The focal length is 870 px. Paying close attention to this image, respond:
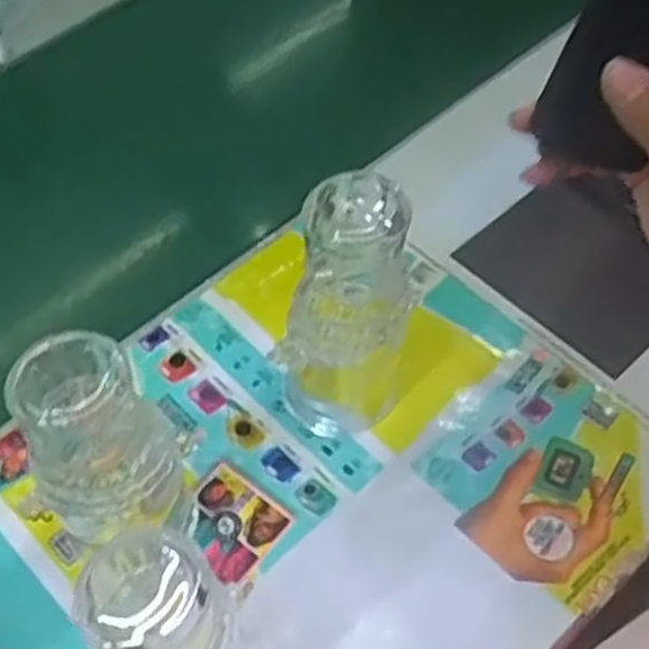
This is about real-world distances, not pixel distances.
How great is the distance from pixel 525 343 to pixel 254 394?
0.626ft

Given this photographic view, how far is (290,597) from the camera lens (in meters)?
0.503

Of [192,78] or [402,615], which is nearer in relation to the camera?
[402,615]

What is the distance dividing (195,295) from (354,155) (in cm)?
88.6

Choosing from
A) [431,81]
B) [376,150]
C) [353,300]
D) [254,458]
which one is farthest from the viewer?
[376,150]

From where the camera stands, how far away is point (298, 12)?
1200 mm

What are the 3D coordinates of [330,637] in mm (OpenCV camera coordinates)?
(3, 181, 493)

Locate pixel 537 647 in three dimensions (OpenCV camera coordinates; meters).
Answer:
(0.121, 0.184, 0.489)

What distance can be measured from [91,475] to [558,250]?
1.359 ft

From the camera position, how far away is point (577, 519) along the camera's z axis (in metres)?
0.535

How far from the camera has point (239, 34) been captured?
1.251 metres

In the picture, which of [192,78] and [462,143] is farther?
[192,78]

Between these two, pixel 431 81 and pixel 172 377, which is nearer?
pixel 172 377

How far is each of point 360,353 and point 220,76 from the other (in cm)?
94.1

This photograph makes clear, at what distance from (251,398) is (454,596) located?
18.0cm

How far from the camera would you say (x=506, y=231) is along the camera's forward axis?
0.665m

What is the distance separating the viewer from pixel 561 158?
0.400 meters

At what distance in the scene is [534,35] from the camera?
1.090 metres

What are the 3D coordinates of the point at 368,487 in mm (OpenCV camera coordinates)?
(27, 102, 541)

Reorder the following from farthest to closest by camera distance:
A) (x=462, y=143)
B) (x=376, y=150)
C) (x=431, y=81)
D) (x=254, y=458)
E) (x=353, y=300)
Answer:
(x=376, y=150) > (x=431, y=81) > (x=462, y=143) > (x=254, y=458) > (x=353, y=300)

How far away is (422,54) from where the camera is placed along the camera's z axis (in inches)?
47.50

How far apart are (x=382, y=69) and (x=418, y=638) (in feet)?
3.113

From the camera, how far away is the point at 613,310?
2.304 feet
